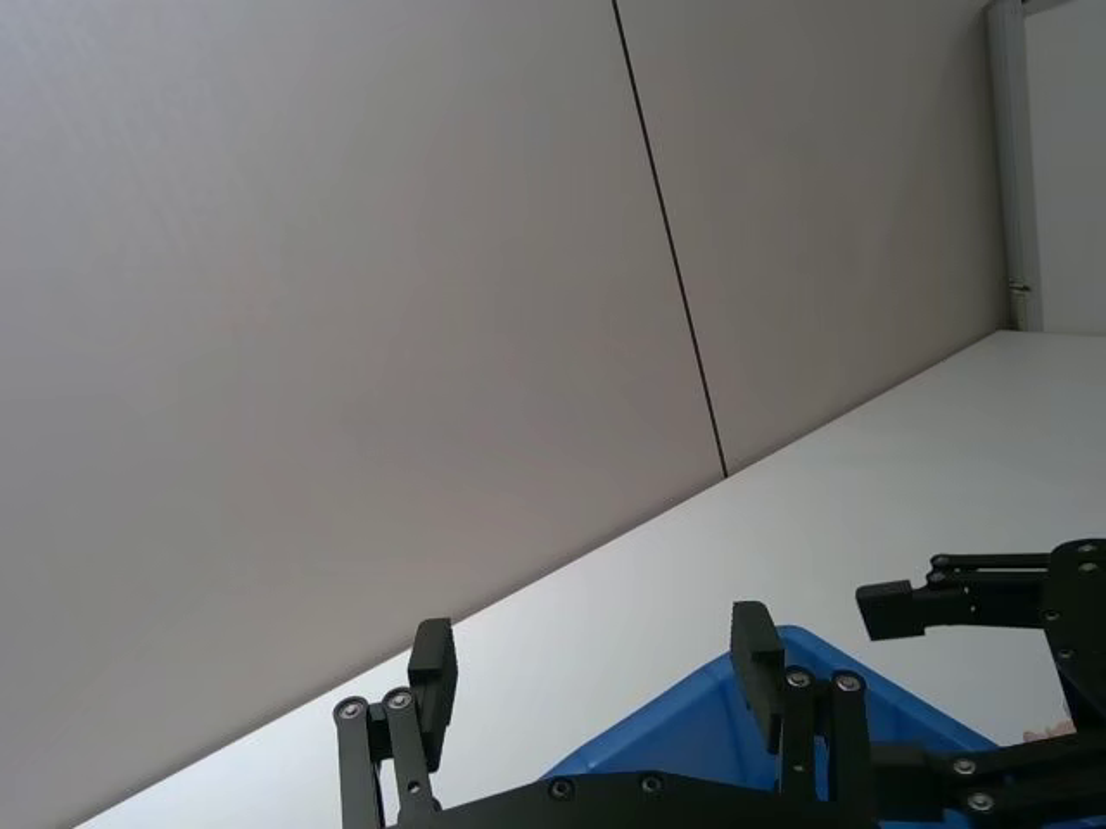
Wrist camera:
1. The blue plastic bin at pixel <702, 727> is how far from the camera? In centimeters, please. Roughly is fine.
31
